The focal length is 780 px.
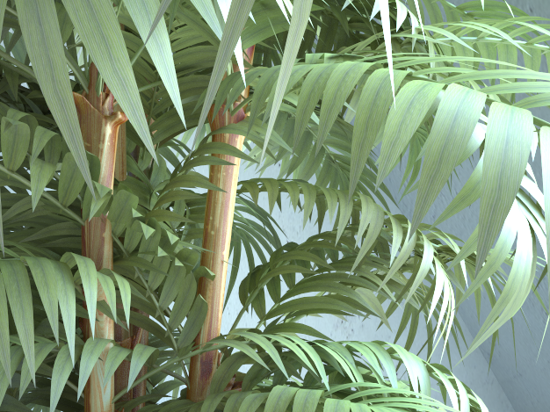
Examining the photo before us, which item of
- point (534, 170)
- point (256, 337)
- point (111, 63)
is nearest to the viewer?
point (111, 63)

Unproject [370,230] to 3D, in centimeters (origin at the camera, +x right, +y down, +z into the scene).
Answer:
(8, 2, 68)

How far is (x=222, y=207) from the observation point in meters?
0.65

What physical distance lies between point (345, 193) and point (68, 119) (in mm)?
480

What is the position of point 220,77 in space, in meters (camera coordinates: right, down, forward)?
(-0.02, -0.04, 0.22)

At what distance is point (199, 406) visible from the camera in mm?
587

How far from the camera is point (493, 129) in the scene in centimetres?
31

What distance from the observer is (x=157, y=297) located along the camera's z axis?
67 centimetres

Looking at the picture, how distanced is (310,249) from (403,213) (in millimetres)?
1322

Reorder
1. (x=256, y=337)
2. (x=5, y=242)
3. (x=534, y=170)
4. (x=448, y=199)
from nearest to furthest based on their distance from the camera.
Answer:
(x=5, y=242)
(x=256, y=337)
(x=534, y=170)
(x=448, y=199)

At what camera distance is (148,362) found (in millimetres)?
657

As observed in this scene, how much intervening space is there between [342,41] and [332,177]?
20cm

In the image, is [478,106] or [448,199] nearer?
[478,106]

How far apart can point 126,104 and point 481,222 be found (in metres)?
0.13

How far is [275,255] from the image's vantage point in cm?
78

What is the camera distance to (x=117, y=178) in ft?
2.21

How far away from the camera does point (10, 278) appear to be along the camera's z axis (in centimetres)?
48

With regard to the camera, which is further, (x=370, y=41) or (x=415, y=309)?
(x=415, y=309)

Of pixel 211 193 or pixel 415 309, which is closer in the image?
pixel 211 193

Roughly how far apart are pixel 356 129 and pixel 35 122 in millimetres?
268

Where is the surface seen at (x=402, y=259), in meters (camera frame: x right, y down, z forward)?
(0.11, 0.05, 0.68)

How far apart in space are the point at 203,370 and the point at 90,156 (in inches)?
8.3

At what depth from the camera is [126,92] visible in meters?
0.26
